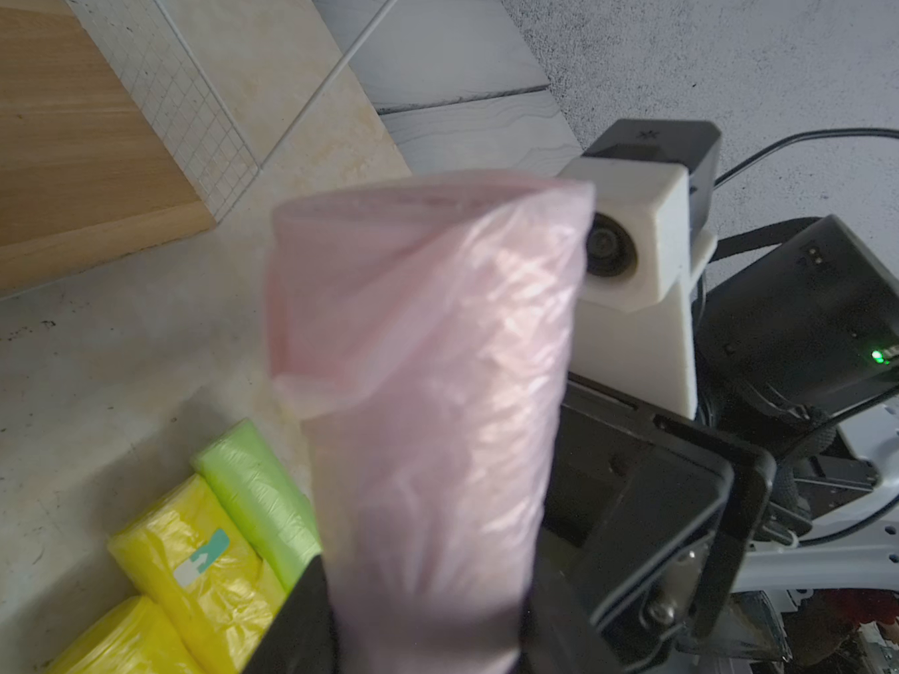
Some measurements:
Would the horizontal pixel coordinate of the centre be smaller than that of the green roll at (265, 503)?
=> No
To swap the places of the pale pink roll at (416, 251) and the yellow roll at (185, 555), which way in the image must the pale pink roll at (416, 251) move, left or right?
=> Left
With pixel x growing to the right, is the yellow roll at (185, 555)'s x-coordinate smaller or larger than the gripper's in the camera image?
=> Smaller
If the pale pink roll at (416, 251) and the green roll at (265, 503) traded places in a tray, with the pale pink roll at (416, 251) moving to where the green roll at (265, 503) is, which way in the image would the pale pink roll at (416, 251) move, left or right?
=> Left
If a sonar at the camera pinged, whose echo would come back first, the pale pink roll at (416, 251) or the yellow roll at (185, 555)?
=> The pale pink roll
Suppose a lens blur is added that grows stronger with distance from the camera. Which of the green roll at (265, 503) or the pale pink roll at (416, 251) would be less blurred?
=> The pale pink roll
